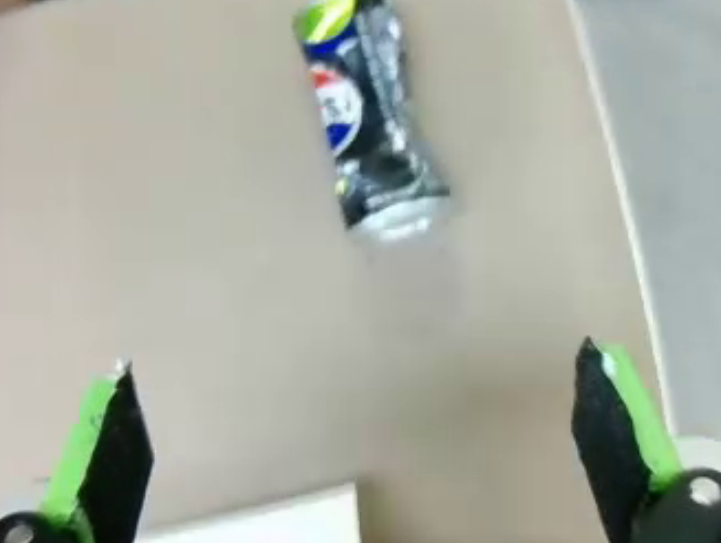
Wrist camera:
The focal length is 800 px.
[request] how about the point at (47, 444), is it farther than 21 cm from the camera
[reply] Yes.
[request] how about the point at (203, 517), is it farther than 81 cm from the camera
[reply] No.
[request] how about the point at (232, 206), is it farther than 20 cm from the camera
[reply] Yes.
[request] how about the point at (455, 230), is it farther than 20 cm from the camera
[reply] Yes.
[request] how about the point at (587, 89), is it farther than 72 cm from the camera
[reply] No.
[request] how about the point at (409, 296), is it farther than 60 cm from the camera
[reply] No.
